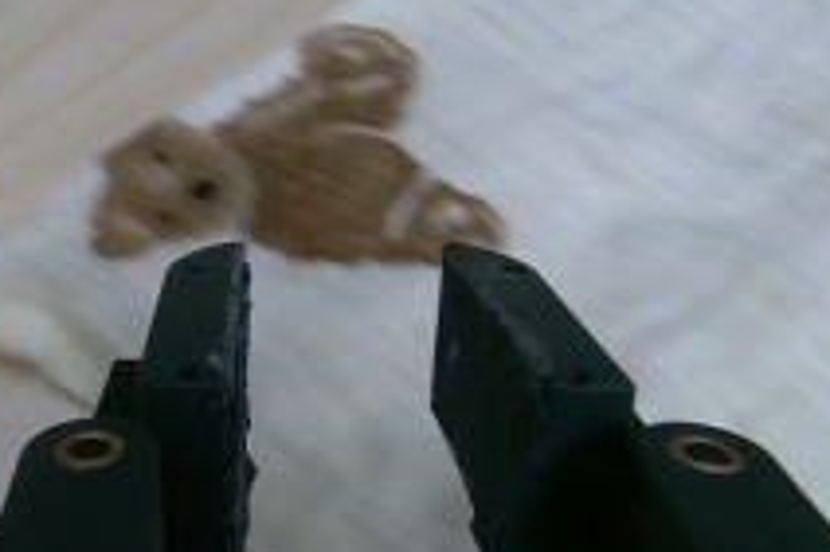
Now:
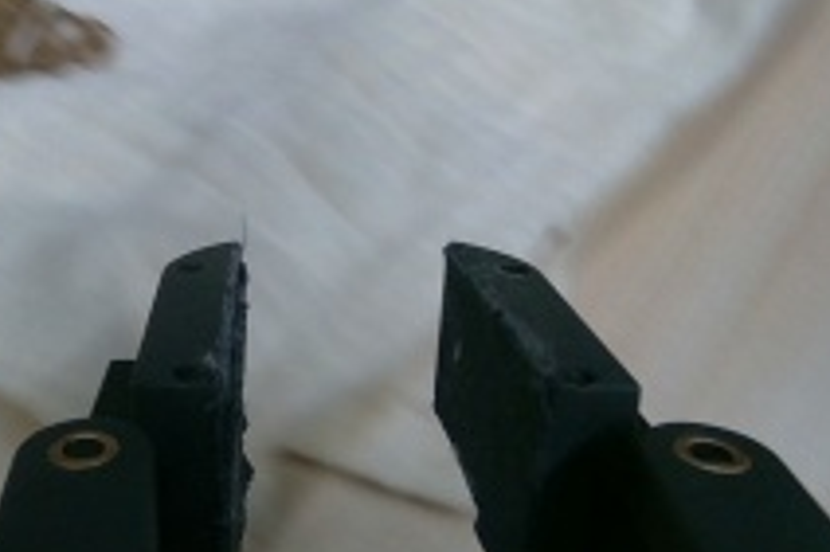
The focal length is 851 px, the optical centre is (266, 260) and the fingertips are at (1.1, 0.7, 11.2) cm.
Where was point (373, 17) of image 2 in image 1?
[814, 245]
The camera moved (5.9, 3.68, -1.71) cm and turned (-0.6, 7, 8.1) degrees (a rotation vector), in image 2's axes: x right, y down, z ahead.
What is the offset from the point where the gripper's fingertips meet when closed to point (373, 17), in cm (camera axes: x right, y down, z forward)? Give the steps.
Same point in image 1: (814, 245)
Lens distortion: small
Corrected for the turn = (814, 245) rotated by (0.6, -7, -8.1) degrees = (670, 172)
Disparity in x = 670 − 373 = 297 px
Pixels from centre = 670 − 266 = 404 px
Depth = (focal length × move right − pixels from centre × move ahead) ÷ disparity = (851 × 5.9 − 404 × (-1.71)) ÷ 297 = (5020.9 − (-690.84)) ÷ 297 = 5711.74 ÷ 297 = 19.2 cm
Right of the camera = (x − centre x) × depth ÷ focal length = (373 − 266) × 19.2 ÷ 851 = 2.4 cm
Down from the camera = (y − centre y) × depth ÷ focal length = (17 − 260) × 19.2 ÷ 851 = -5.5 cm
Offset = (right, down, depth) − fingertips = (2.4, -5.5, 19.2) − (1.1, 0.7, 11.2) = (1.3, -6.2, 8.0) cm
Between the fingers? no
